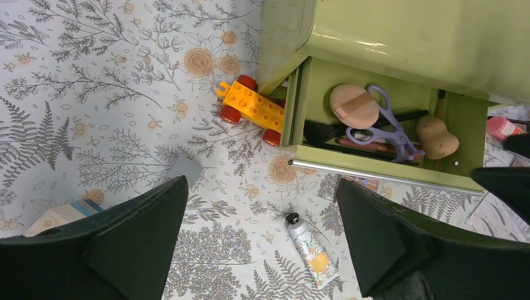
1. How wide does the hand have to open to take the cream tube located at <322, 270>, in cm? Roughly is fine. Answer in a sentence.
To fit around the cream tube located at <322, 270>, the fingers should spread 3 cm.
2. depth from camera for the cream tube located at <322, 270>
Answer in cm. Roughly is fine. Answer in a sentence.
The cream tube located at <322, 270> sits 37 cm from the camera.
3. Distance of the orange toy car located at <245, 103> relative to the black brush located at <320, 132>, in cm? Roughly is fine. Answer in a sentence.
The real-world distance between the black brush located at <320, 132> and the orange toy car located at <245, 103> is approximately 10 cm.
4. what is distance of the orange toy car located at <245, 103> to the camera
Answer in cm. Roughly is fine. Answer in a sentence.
The distance between the lens and the orange toy car located at <245, 103> is 34 cm.
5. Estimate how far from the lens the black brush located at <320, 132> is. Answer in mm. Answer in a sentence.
In camera coordinates, the black brush located at <320, 132> has a depth of 296 mm.
